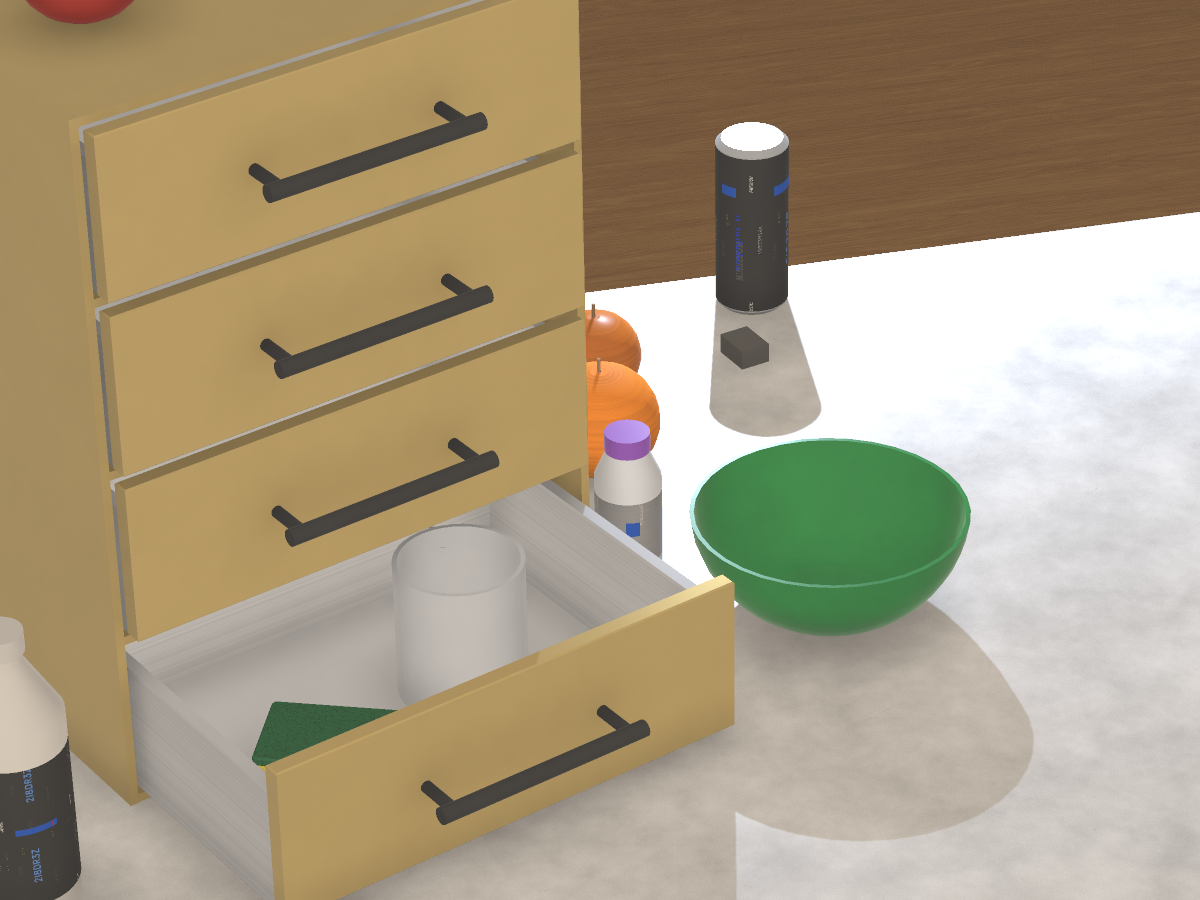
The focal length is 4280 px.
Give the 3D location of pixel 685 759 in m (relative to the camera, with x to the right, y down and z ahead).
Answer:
(0.053, 0.191, 2.641)

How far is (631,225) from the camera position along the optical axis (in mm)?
4925

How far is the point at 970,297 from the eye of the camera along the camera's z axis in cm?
313.1

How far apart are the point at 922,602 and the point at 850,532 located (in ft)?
0.386

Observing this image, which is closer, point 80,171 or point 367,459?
point 80,171

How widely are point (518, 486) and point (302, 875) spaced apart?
318 mm

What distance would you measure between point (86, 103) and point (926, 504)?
694 millimetres

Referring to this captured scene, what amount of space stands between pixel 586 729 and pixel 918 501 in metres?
0.345

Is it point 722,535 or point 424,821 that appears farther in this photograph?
point 722,535

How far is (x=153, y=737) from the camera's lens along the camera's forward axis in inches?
101.34

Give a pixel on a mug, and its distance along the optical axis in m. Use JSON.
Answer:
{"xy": [457, 607], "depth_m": 2.619}

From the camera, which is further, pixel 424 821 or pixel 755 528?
pixel 755 528

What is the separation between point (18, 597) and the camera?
2649 millimetres

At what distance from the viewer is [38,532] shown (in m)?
2.590

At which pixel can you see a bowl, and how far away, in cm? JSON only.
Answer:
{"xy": [830, 532], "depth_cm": 283.3}

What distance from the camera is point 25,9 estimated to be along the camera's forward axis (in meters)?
2.490

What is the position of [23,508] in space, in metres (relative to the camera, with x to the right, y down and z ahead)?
(-0.350, 0.036, 2.597)

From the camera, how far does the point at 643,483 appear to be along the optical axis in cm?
277.3

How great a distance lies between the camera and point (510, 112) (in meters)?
2.542
